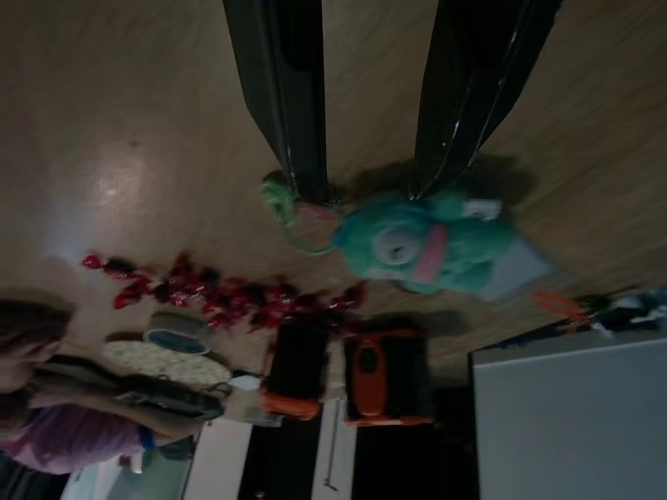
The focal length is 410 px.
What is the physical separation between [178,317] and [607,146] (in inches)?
16.60

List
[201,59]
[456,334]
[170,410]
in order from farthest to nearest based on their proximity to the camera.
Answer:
[170,410] → [456,334] → [201,59]

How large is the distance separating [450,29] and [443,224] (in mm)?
168

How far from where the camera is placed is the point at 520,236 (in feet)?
0.925

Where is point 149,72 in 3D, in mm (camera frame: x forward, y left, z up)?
(204, 88, 91)

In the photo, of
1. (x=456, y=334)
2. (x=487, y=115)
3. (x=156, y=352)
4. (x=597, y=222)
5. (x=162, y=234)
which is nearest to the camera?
(x=487, y=115)

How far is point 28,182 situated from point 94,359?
47.8 centimetres

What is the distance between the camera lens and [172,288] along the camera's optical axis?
39.3 cm

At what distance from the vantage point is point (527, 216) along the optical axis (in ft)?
0.865

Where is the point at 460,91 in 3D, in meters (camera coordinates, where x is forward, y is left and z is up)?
(0.070, -0.022, 0.028)

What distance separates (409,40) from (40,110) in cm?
20.3

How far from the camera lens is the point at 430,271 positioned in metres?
0.247

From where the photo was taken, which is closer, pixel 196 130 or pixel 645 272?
pixel 196 130

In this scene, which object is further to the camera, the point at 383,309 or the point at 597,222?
the point at 383,309

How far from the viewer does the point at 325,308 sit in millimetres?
412

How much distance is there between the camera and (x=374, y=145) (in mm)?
228

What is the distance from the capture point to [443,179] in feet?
0.304

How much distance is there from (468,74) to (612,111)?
17.2 cm

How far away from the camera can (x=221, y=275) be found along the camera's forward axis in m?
0.379

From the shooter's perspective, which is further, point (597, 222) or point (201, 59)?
point (597, 222)

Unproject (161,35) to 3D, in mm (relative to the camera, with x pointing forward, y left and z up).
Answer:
(187, 76, 100)

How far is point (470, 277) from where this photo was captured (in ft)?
0.841

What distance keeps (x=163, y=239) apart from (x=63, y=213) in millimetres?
74
